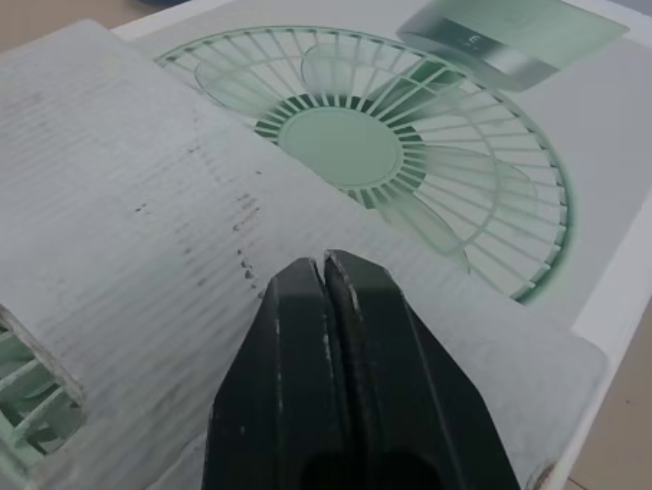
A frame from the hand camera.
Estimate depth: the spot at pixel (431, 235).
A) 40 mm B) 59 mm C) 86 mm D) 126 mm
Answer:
D) 126 mm
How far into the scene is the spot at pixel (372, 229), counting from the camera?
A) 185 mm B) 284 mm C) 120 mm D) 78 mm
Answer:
C) 120 mm
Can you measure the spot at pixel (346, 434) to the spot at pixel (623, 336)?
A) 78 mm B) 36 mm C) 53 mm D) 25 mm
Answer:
A) 78 mm
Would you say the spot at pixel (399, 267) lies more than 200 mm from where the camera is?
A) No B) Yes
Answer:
A) No
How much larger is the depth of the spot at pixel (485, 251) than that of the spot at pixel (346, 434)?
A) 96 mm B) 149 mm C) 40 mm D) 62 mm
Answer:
D) 62 mm
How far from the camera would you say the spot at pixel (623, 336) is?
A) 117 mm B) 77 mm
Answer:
A) 117 mm
